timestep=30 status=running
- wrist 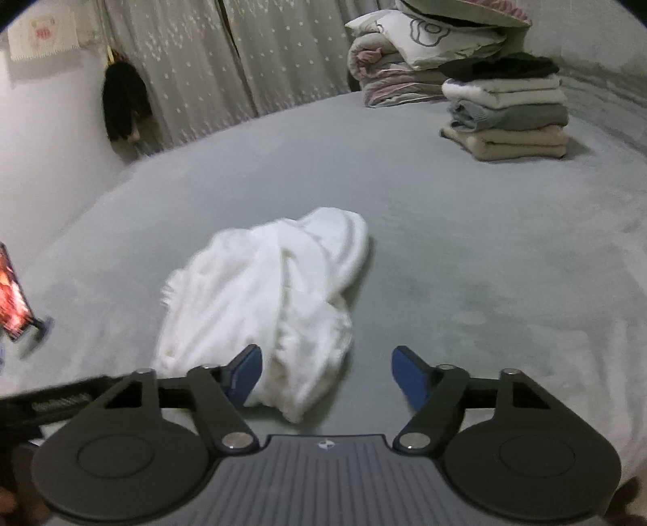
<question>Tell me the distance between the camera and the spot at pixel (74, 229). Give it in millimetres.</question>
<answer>The camera sees the spot at pixel (74, 229) at a depth of 847 millimetres.</answer>
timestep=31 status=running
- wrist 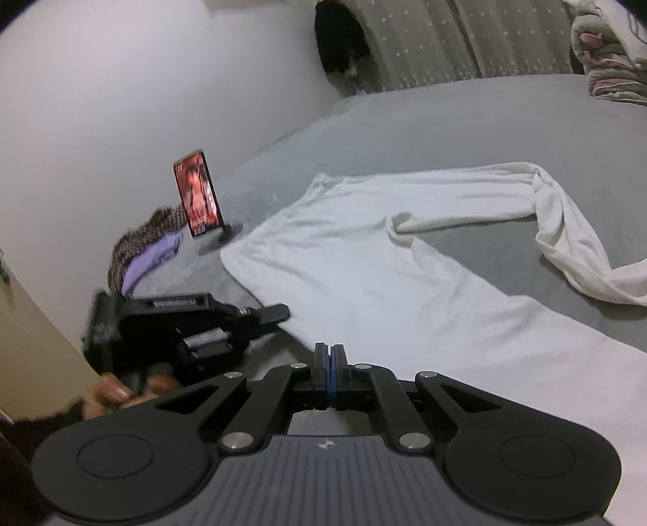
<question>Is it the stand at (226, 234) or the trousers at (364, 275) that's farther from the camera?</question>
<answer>Of the two, the stand at (226, 234) and the trousers at (364, 275), the farther is the stand.</answer>
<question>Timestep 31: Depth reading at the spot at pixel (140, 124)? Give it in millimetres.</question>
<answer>The camera is separated from the spot at pixel (140, 124) by 1370 millimetres.</answer>
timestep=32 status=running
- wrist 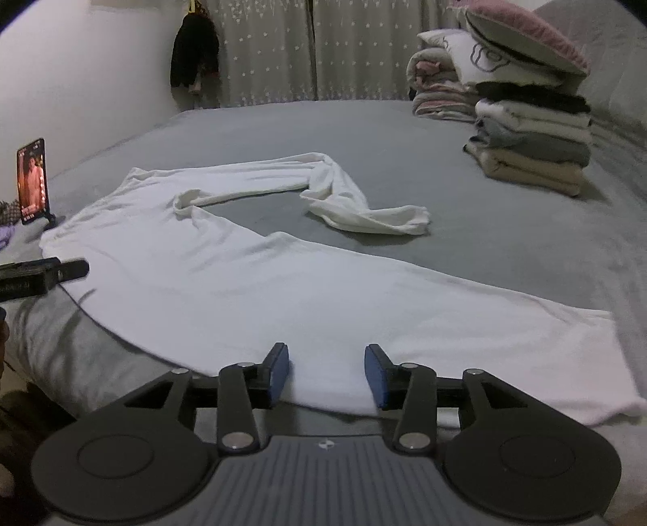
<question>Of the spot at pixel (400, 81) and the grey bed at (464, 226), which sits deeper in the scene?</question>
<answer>From the camera's viewpoint, the farther of the spot at pixel (400, 81) and the grey bed at (464, 226) is the spot at pixel (400, 81).</answer>
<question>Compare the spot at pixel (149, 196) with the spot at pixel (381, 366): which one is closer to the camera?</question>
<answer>Comparing how far the spot at pixel (149, 196) and the spot at pixel (381, 366) are from the camera, the nearer is the spot at pixel (381, 366).</answer>
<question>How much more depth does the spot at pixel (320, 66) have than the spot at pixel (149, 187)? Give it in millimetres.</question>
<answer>The difference in camera distance, the spot at pixel (320, 66) minus the spot at pixel (149, 187), is 1603 millimetres.</answer>
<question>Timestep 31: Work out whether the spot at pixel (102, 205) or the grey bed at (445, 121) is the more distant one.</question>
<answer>From the camera's viewpoint, the farther of the spot at pixel (102, 205) and the grey bed at (445, 121) is the spot at pixel (102, 205).</answer>
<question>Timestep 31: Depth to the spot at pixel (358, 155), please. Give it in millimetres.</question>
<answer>The range from the camera to the spot at pixel (358, 155) is 546 millimetres.</answer>
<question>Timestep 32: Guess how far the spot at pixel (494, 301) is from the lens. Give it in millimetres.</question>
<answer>The spot at pixel (494, 301) lies at roughly 184 millimetres from the camera.</answer>
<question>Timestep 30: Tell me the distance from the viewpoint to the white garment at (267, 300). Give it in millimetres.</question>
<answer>Measured from the camera, the white garment at (267, 300) is 210 millimetres away.</answer>
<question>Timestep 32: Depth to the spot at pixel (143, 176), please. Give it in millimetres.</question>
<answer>The spot at pixel (143, 176) appears at a camera distance of 481 millimetres.</answer>
